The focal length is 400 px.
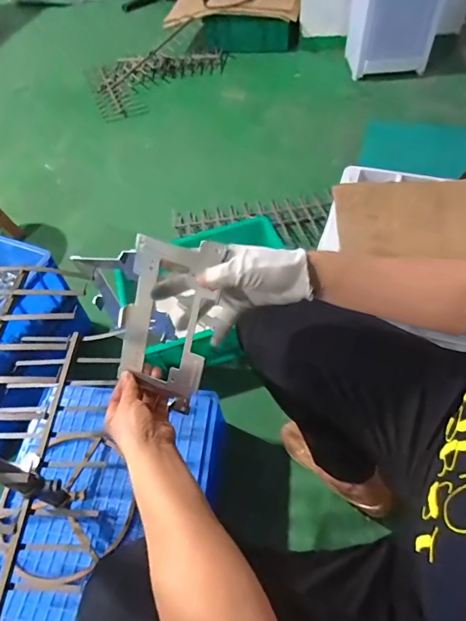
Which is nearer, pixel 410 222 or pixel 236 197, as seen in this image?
pixel 410 222

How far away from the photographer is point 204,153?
4.731ft

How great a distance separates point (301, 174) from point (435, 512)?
125.8cm

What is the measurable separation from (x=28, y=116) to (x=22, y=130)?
2.23 inches

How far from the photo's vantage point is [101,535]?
0.628m

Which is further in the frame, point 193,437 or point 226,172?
point 226,172

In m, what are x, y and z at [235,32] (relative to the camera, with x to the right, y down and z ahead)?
(0.010, -1.119, 1.614)

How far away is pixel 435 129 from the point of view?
1130 millimetres

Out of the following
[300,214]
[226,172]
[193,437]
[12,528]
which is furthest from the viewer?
[226,172]

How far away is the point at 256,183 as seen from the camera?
1436 millimetres

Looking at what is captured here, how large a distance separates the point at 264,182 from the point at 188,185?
0.306 metres

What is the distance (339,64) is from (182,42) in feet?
1.979

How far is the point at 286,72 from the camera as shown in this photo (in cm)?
147.3

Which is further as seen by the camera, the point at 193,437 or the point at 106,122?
the point at 106,122

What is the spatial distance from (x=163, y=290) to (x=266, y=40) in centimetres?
160.6

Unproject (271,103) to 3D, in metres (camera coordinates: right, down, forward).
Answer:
(0.130, -0.711, 1.375)

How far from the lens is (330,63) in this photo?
1.477 m

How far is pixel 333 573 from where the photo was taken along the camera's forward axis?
15.58 inches

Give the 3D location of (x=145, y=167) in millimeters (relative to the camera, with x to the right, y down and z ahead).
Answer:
(-332, -544, 1525)

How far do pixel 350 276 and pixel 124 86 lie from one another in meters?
1.501

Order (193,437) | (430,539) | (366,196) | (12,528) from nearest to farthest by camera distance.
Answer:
1. (430,539)
2. (12,528)
3. (193,437)
4. (366,196)

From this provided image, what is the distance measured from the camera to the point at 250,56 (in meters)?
1.610

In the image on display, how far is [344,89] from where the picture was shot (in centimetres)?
146.2
